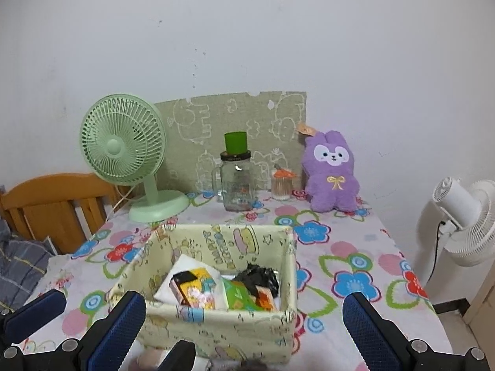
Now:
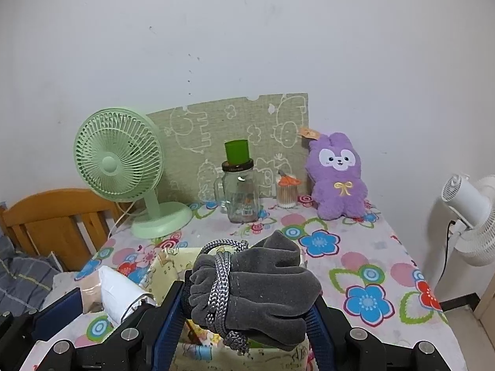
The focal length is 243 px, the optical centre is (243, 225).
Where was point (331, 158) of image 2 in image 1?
[325, 153]
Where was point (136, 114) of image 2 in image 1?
[143, 101]
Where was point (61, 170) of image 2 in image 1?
[62, 156]
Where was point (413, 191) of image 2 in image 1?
[405, 191]
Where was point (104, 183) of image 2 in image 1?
[107, 165]
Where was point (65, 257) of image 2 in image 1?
[60, 242]
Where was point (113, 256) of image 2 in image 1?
[110, 238]
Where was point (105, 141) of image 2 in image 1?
[111, 125]
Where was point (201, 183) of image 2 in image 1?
[199, 173]
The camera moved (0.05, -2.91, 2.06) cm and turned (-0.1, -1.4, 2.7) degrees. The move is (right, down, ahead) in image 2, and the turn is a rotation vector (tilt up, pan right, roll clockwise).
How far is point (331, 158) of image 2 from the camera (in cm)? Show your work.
Match in image 1: (325, 153)
Lens distortion: too large to triangulate
Depth by eye: about 52.4 cm
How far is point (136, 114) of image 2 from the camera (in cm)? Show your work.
Match in image 1: (143, 101)
Lens distortion: too large to triangulate
Depth by eye: about 39.7 cm
